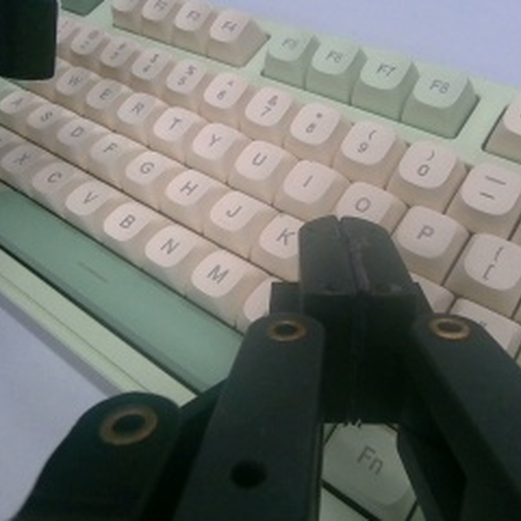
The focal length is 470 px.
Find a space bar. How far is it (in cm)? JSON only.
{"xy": [170, 331], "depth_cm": 12.8}
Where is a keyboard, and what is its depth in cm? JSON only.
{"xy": [118, 183], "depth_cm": 15.9}
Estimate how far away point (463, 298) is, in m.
0.12
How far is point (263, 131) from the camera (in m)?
0.15
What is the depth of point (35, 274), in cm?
15.2
